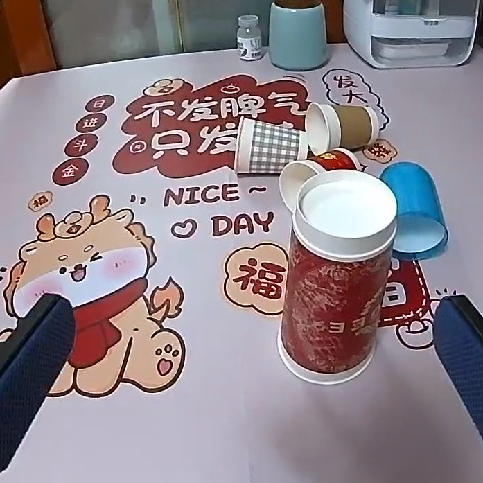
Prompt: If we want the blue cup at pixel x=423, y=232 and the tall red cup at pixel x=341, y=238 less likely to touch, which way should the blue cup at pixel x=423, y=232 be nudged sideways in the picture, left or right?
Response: Right

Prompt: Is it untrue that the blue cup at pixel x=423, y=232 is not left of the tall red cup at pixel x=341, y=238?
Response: No

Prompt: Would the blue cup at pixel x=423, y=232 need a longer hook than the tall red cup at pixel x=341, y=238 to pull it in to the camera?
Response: Yes

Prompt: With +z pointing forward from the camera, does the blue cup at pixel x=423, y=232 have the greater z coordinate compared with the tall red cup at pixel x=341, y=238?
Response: Yes

